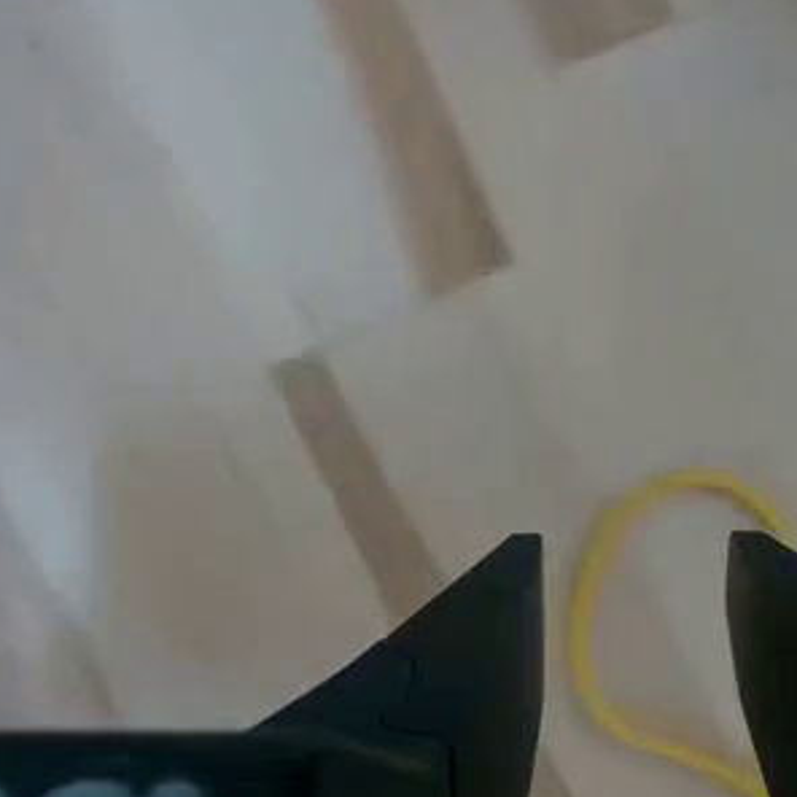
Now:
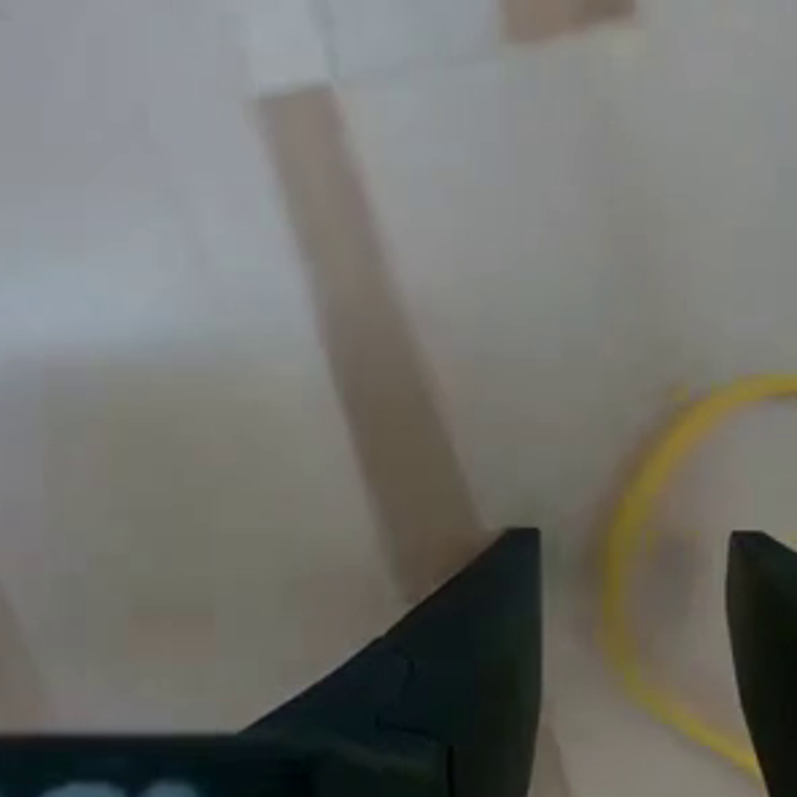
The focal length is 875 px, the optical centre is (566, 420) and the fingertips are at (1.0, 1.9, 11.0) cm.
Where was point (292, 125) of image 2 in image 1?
[300, 387]
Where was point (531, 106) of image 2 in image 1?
[454, 333]
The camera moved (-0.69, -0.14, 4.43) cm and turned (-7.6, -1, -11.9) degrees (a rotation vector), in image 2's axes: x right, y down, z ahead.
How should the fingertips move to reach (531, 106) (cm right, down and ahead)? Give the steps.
In image 1: (454, 333)
Lens distortion: small
Without the rotation = (454, 333) rotated by (7.6, 1, 11.9) degrees = (500, 194)
Disparity in y = 194 − 106 = 88 px
Pixels from centre = 194 − 420 = -226 px
Depth = (focal length × move down − pixels from centre × move ahead) / disparity = (875 × (-0.14) − (-226) × 4.43) / 88 = (-122.5 − (-1001.18)) / 88 = 878.68 / 88 = 10.0 cm
Right of the camera = (x − centre x) × depth / focal length = (531 − 566) × 10.0 / 875 = -0.4 cm
Down from the camera = (y − centre y) × depth / focal length = (106 − 420) × 10.0 / 875 = -3.6 cm
Offset = (right, down, depth) − fingertips = (-0.4, -3.6, 10.0) − (1.0, 1.9, 11.0) = (-1.4, -5.5, -1.0) cm
Between the fingers? no
